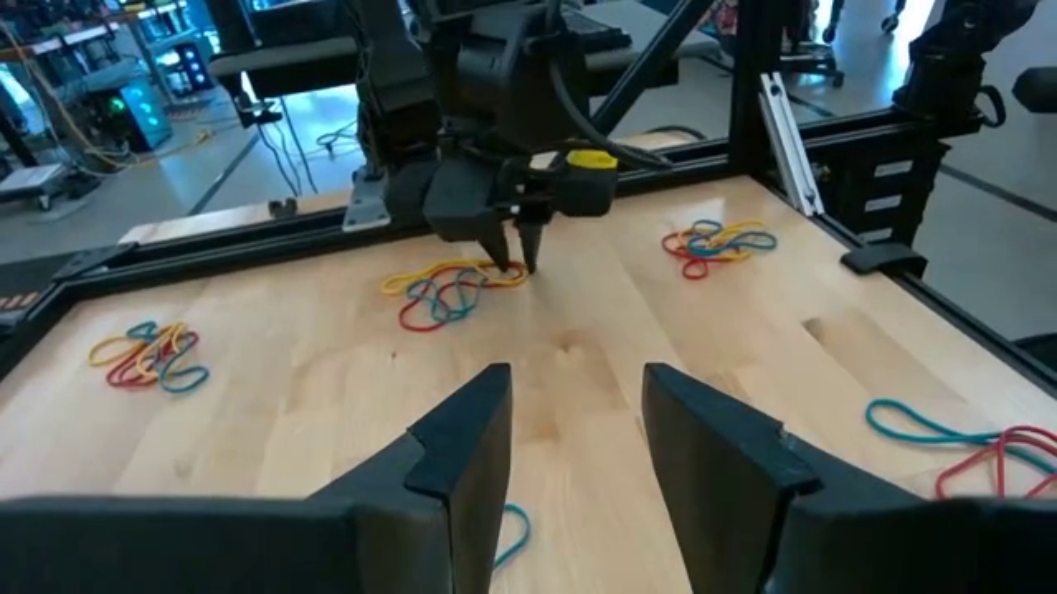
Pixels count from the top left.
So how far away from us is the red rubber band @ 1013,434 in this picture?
28.3 centimetres.

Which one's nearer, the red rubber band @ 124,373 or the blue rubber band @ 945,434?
The blue rubber band, it seems.

